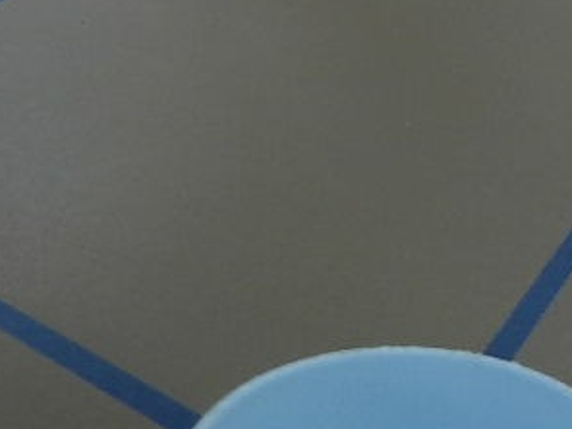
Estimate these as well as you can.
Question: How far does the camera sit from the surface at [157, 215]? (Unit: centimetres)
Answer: 38.4 cm

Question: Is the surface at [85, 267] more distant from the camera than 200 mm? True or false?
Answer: true

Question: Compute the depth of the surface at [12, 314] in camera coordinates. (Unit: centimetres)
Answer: 34.5 cm

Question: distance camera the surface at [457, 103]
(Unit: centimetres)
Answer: 43.2 cm

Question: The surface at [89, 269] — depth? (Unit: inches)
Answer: 14.2 in

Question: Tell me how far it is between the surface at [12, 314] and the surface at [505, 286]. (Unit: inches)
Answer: 7.3 in

